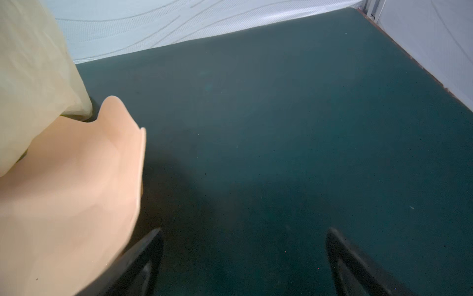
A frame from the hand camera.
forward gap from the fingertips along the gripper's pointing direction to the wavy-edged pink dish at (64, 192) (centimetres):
9
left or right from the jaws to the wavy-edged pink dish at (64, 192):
left
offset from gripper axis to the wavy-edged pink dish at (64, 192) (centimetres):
left by 20, then down by 4
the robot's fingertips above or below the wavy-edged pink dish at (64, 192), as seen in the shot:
below
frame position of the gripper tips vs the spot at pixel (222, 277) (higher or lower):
higher
